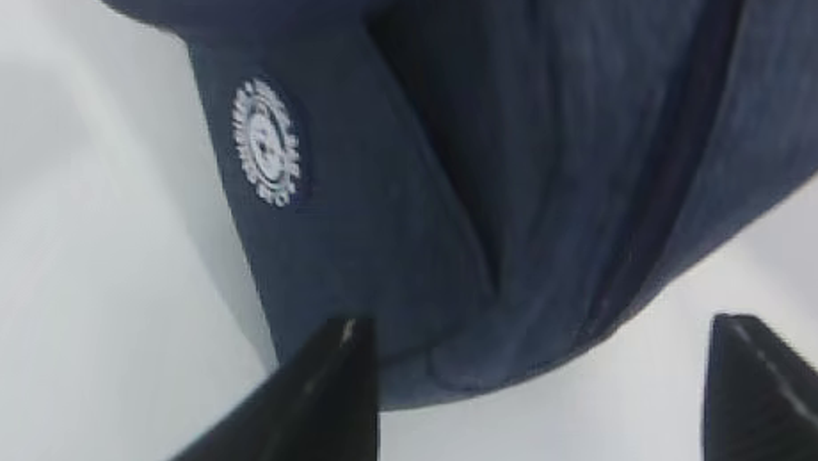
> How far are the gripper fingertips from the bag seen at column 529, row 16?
6.3 cm
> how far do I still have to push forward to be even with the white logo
13.2 cm
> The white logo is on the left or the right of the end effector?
left
